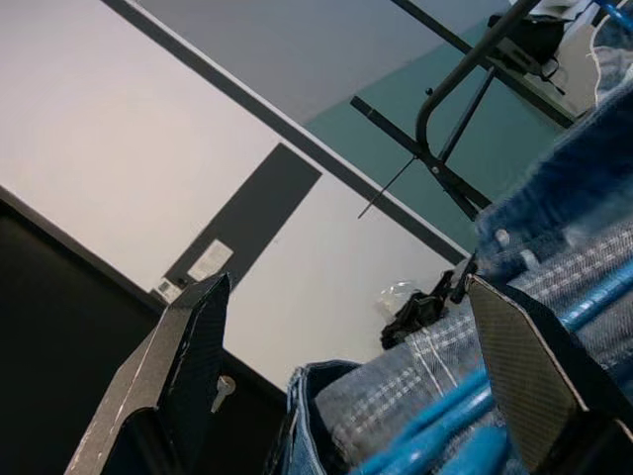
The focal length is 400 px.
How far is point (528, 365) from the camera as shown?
81 mm

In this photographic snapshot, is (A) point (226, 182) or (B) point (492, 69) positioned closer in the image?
(B) point (492, 69)

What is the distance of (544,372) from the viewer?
75 mm

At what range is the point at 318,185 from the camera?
149.5 centimetres

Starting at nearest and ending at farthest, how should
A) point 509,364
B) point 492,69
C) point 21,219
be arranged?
1. point 509,364
2. point 492,69
3. point 21,219

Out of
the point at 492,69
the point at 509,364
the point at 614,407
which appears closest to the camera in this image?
the point at 614,407

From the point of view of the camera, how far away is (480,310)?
0.345 feet

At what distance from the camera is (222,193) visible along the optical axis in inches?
56.49

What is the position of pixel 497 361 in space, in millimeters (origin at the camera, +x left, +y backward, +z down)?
(-43, -95, 31)

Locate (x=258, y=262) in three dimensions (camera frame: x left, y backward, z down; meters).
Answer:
(0.193, -1.374, 0.106)

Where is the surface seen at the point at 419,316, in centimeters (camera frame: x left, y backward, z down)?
(-32.5, -124.8, 26.3)

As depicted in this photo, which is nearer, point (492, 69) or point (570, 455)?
point (570, 455)

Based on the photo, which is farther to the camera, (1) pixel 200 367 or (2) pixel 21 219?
(2) pixel 21 219

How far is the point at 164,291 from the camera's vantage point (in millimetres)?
1310

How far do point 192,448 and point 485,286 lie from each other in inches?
3.01

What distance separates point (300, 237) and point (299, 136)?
1.342 feet

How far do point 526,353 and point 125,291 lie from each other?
1.397 m

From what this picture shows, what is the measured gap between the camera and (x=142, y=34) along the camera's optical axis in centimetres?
155.9

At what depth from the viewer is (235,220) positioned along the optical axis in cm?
141.3

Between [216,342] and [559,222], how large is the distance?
228 mm

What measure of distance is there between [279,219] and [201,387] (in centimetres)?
136.1

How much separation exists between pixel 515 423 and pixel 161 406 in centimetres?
7.2

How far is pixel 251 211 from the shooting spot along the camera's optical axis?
56.35 inches
